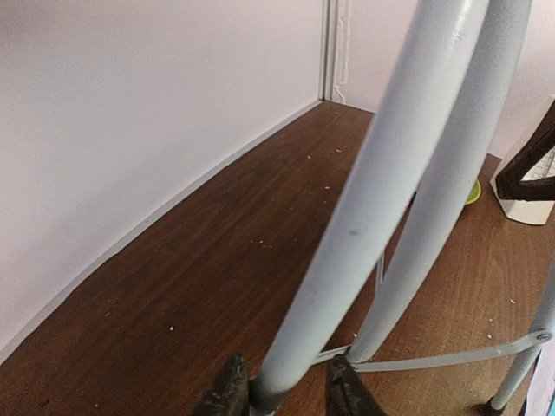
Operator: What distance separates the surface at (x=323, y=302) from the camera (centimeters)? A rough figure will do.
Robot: roughly 6cm
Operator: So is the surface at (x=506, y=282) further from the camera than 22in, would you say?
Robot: no
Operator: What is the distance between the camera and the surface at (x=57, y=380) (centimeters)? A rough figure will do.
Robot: roughly 20cm
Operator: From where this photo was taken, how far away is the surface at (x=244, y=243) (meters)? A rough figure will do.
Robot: roughly 0.34m
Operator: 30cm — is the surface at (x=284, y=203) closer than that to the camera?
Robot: no
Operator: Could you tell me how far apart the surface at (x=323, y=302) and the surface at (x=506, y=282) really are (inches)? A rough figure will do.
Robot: roughly 14in
